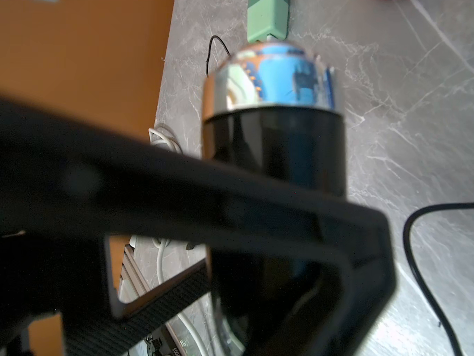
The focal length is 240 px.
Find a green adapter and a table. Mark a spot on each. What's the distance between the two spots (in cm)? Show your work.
Green adapter: pixel (267, 15), depth ~ 23.2 cm
Table: pixel (419, 242), depth ~ 15.5 cm
Gap in the image plane ~ 21.3 cm
Depth gap = 23.2 - 15.5 = 7.7 cm
Straight-line distance = sqrt(gap in the image plane**2 + depth gap**2) = sqrt(21.3**2 + 7.7**2) = 22.6 cm
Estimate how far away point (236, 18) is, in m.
0.31
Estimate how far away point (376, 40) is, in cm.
18.3
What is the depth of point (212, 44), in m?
0.35
